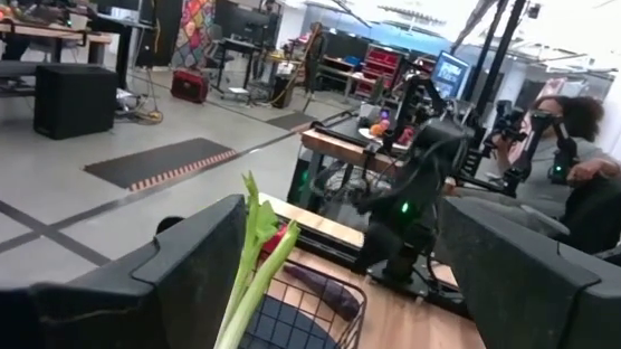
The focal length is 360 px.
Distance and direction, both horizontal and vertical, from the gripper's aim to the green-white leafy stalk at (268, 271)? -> 3.1 inches left and 10.5 inches down, roughly.
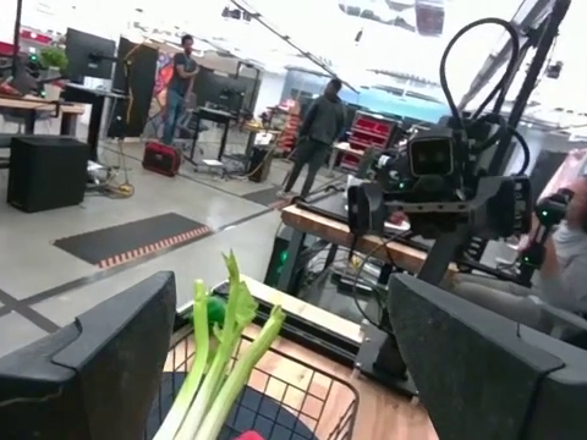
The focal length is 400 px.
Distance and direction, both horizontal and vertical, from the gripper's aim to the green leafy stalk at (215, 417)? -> 2.1 inches left and 11.7 inches down, roughly.
